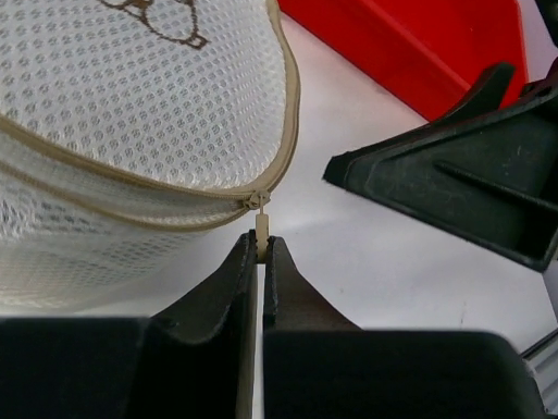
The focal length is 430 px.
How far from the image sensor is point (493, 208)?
167 mm

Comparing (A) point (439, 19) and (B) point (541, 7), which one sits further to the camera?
(A) point (439, 19)

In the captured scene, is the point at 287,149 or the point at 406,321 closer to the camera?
the point at 287,149

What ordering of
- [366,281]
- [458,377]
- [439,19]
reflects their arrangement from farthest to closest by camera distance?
1. [439,19]
2. [366,281]
3. [458,377]

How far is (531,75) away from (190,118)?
0.684m

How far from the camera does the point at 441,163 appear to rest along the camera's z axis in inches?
6.41

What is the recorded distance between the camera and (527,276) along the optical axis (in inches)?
23.47

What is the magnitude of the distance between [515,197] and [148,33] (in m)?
0.145

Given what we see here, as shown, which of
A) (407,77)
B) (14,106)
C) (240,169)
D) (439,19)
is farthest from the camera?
(439,19)

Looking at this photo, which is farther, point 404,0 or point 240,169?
point 404,0

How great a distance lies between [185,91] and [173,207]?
0.123 feet

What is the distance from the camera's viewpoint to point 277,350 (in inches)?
1.27

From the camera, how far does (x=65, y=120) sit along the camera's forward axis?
0.112 m

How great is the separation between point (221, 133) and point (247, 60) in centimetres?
3.3

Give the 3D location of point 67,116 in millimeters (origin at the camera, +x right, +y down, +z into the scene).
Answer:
(-56, -25, 112)

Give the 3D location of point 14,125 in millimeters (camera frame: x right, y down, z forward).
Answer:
(-65, -21, 103)

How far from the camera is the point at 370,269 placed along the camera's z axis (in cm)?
41.6

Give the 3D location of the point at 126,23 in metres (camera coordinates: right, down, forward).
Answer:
(-0.047, -0.058, 0.129)

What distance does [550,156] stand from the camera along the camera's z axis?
165 mm

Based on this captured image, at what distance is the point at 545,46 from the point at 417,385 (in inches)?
30.10

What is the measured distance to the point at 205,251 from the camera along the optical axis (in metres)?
0.319

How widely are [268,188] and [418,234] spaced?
361 mm

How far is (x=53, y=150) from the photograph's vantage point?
10.8 cm
